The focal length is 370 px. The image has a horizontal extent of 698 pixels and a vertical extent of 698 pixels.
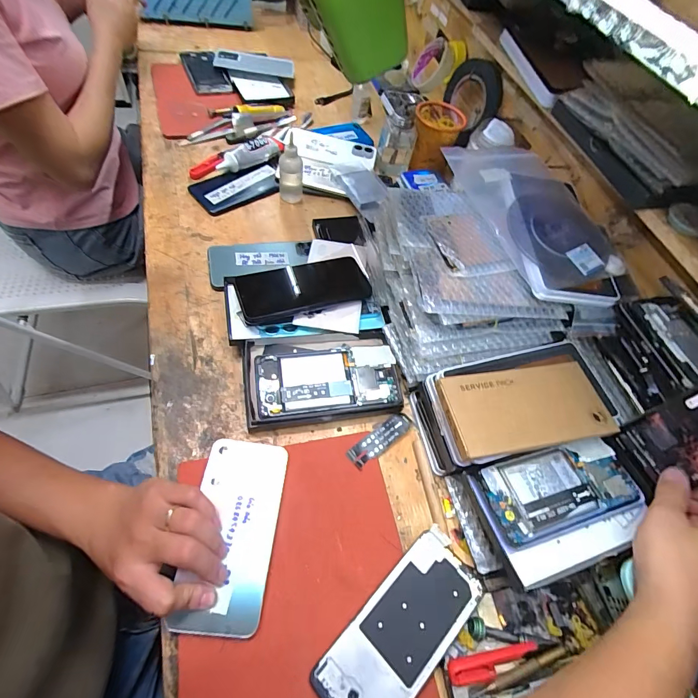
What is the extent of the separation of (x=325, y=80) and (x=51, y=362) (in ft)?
3.292

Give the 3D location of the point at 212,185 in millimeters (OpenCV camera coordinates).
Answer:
(-208, -249, 569)

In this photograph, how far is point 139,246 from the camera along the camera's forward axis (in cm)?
74.8

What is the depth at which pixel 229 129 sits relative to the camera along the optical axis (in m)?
0.646

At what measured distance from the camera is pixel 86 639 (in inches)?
13.41

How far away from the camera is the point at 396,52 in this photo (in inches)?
12.91

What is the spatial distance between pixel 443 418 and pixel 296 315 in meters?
0.208

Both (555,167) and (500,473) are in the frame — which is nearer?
(500,473)

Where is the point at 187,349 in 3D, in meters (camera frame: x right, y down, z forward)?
(-0.192, 0.001, 0.443)

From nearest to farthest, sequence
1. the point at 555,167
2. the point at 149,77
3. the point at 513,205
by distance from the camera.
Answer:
the point at 513,205 → the point at 555,167 → the point at 149,77

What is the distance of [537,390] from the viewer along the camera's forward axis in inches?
15.25

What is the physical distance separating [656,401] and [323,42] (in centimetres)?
97.1

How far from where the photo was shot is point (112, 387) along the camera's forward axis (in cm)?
106.2

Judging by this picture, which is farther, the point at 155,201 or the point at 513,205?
the point at 155,201

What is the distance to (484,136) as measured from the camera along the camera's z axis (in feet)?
1.895

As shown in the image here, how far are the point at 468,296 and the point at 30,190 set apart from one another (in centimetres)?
69.9

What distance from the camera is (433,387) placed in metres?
0.414

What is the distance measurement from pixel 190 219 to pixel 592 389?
56.1 centimetres

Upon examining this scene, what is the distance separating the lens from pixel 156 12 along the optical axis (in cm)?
77.5

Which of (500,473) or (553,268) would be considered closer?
(500,473)

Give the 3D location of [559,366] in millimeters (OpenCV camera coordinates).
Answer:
(231, 19, 411)

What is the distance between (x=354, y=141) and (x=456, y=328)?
480 mm

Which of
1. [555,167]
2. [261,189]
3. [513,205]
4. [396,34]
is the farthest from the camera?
[261,189]
